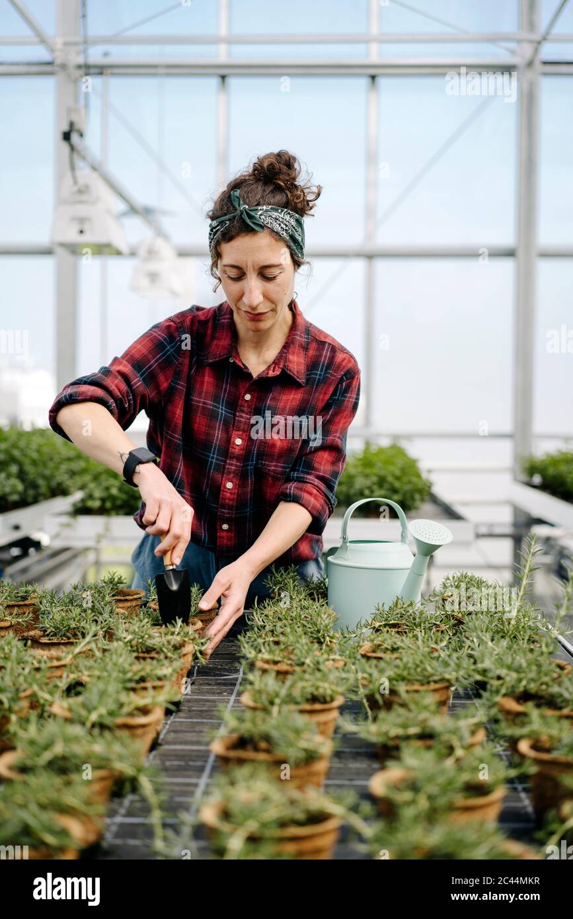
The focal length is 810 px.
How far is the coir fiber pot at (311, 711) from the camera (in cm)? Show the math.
Endpoints: (244, 692), (336, 726)
Physical size ≈ 12.0 cm
Apparent size = sqrt((336 - 244)^2 + (726 - 692)^2) = 98 px
Distance from the camera = focal length * physical size / apparent size = 810 * 12.0 / 98 = 99.2 cm
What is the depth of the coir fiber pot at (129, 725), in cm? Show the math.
Endpoints: (53, 703), (152, 749)
Physical size ≈ 12.7 cm
Apparent size = sqrt((152 - 53)^2 + (749 - 703)^2) = 109 px
Distance from the camera = focal length * physical size / apparent size = 810 * 12.7 / 109 = 94.4 cm
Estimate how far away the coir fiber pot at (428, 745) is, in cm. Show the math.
Endpoints: (377, 756), (486, 735)
Physical size ≈ 12.5 cm
Apparent size = sqrt((486 - 377)^2 + (756 - 735)^2) = 111 px
Distance from the camera = focal length * physical size / apparent size = 810 * 12.5 / 111 = 91.2 cm
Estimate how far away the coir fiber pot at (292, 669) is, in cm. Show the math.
Endpoints: (254, 666), (341, 667)
Physical size ≈ 12.4 cm
Apparent size = sqrt((341 - 254)^2 + (667 - 666)^2) = 87 px
Distance from the camera = focal length * physical size / apparent size = 810 * 12.4 / 87 = 115.4 cm
